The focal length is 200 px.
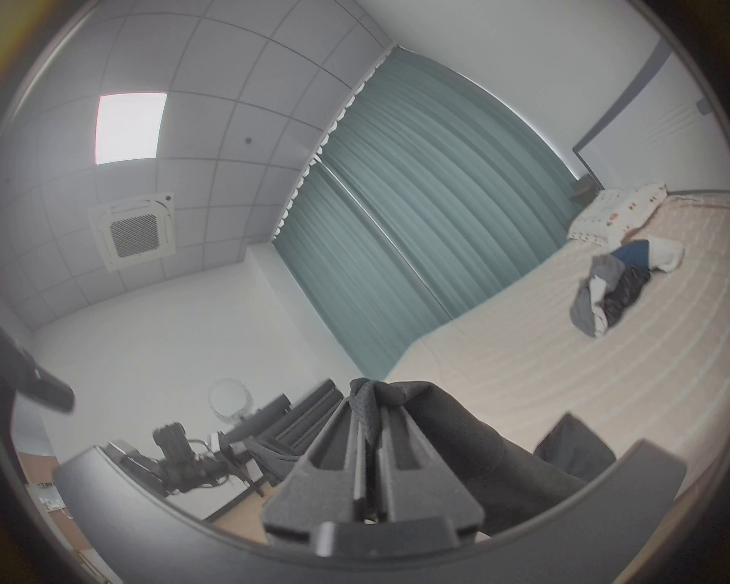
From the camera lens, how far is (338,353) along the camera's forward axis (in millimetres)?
2836

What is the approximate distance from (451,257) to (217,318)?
3.033m

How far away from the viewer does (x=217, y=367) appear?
6.723 feet

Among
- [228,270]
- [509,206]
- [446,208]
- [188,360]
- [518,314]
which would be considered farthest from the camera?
[228,270]

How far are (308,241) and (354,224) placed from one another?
840 millimetres

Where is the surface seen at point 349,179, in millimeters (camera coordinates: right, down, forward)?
(-173, -1289, 2072)

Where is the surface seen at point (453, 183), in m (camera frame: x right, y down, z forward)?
(0.790, -0.965, 1.533)

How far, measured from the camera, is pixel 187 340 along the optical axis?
197.5cm

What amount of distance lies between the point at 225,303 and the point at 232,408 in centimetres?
148.1

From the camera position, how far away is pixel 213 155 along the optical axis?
4.504 ft

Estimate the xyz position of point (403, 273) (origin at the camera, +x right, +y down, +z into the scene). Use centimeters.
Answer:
(41.6, -19.8, 206.3)

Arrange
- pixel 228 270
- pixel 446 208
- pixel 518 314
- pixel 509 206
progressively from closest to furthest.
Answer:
1. pixel 518 314
2. pixel 509 206
3. pixel 446 208
4. pixel 228 270

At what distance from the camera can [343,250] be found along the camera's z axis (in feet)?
7.889

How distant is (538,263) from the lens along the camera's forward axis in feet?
4.347

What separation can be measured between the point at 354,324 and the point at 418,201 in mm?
1719

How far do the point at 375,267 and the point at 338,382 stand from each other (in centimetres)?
164.1

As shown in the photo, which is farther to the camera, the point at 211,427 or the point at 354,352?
the point at 354,352

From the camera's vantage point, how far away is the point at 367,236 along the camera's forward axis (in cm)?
217.2

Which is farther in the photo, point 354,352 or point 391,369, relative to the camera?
point 354,352

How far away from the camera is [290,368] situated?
2.609 m

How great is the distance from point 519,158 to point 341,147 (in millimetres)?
1861

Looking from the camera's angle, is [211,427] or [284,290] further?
[284,290]

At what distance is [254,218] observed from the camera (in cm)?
248.8
